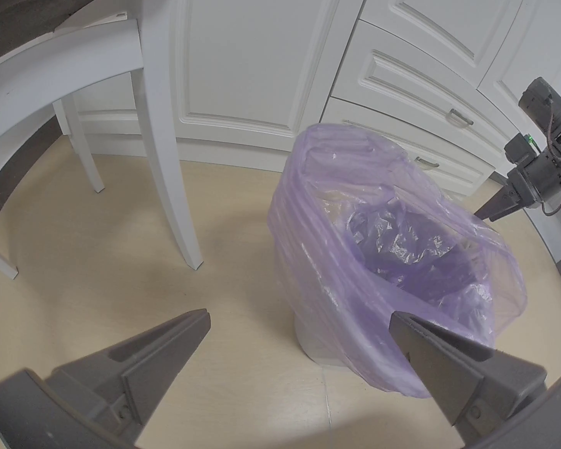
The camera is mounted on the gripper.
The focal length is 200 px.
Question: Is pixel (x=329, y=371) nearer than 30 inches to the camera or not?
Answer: Yes.

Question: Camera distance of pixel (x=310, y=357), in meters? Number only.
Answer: 0.315

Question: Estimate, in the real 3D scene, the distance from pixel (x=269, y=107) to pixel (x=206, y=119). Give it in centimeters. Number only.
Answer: 16.3

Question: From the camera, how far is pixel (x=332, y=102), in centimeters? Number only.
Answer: 41.6

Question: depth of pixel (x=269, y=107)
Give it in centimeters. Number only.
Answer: 43.4

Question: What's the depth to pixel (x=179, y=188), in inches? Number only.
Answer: 8.9

